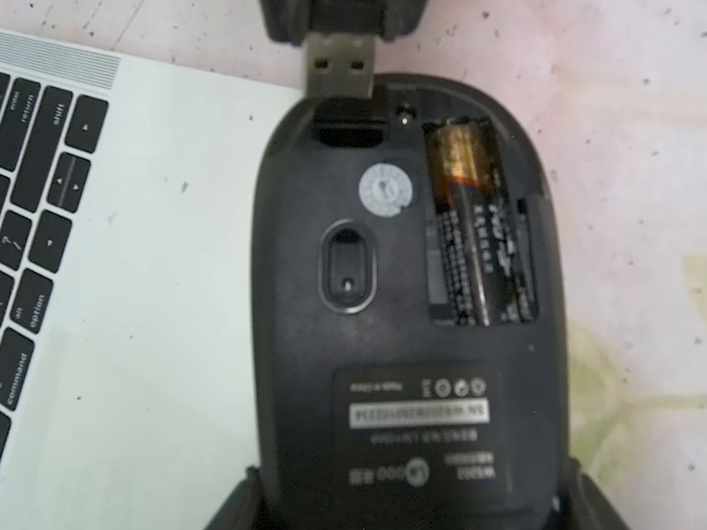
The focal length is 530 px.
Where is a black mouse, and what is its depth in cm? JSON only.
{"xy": [402, 403], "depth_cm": 8.5}
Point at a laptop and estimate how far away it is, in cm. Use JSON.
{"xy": [160, 280], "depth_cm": 15.1}
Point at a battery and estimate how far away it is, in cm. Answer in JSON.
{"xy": [471, 224], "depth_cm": 9.3}
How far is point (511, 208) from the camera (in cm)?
9.5
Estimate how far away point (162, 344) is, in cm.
14.8
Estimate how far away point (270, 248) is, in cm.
9.3
